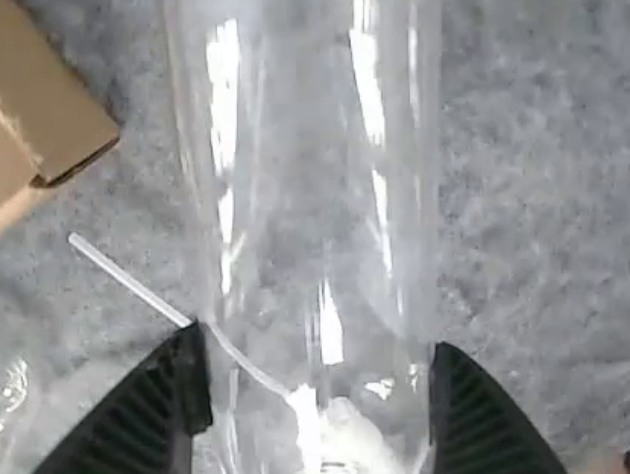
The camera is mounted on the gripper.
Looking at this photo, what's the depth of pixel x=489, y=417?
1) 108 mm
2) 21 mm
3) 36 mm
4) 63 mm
1
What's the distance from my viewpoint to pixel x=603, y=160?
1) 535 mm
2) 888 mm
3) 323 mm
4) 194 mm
4
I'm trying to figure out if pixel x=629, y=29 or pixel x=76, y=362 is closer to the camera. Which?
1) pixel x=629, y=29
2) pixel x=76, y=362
1
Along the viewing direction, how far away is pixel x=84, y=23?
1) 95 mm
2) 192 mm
2
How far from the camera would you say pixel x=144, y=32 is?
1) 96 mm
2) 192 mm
2
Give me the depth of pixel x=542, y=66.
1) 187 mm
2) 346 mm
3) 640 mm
1
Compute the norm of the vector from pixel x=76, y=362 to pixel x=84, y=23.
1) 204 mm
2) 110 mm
2
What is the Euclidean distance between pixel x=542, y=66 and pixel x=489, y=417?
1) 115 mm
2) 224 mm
1
